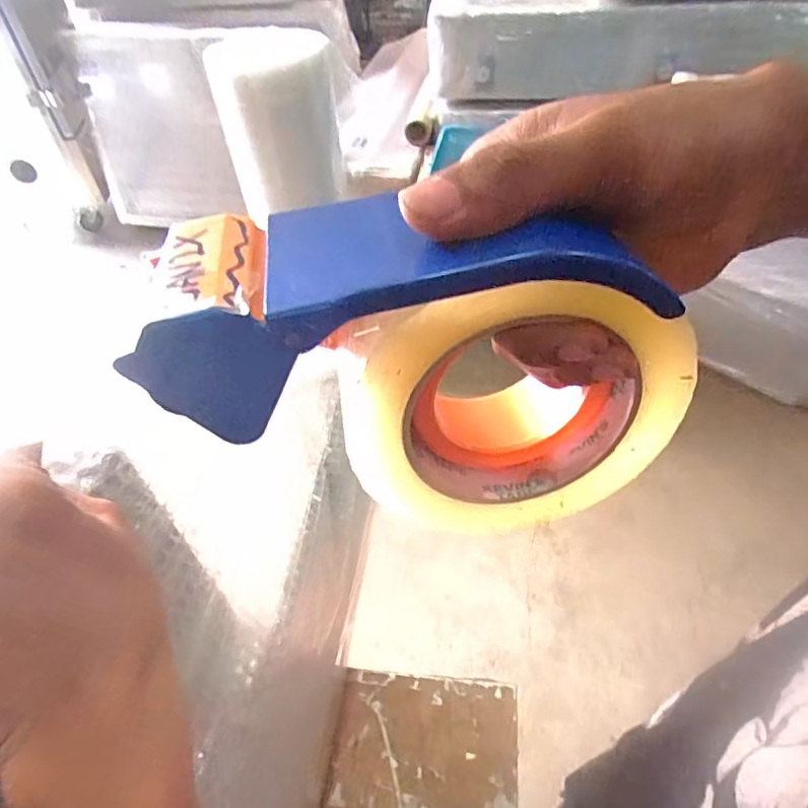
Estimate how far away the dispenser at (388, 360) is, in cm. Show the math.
Edges: (141, 330), (689, 408)
Physical size ~ 18.9 cm
Size in pixels = sqrt((689 - 141)**2 + (408 - 330)**2) = 554 px
Focal length ~ 570 px
Depth = focal length * physical size / size in pixels = 570 * 18.9 / 554 = 19.4 cm
